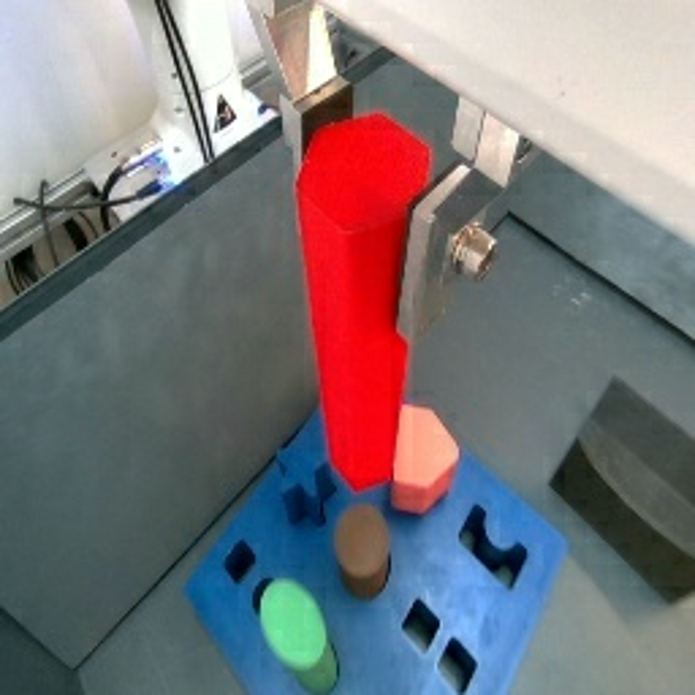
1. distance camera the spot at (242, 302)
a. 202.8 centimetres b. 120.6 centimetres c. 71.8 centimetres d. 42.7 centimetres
d
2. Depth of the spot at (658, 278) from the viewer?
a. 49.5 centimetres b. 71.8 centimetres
a
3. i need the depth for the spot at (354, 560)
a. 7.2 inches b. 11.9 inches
b
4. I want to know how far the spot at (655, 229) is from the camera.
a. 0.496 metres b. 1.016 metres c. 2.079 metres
a
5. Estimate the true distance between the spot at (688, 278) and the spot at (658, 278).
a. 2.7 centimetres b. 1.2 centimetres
a
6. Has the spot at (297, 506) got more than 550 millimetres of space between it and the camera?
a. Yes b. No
b
